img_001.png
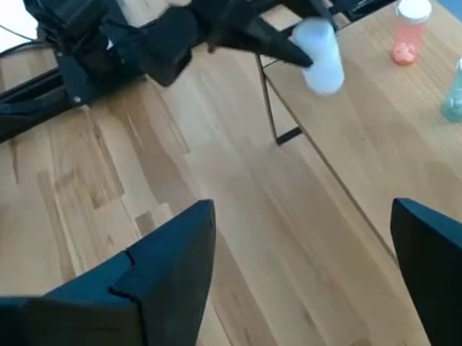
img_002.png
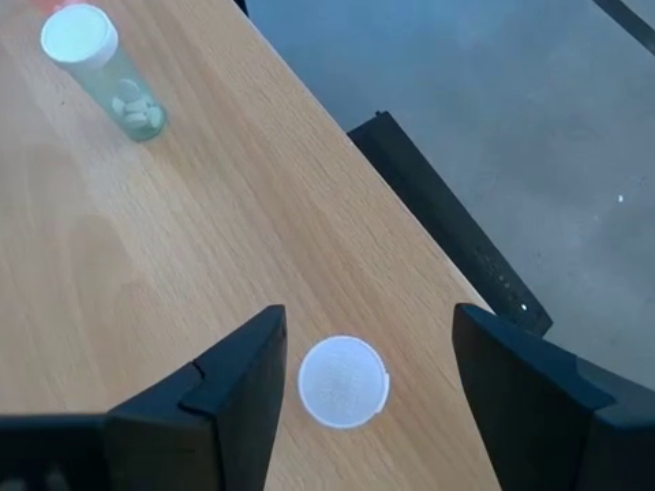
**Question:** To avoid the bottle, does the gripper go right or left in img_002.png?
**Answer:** right

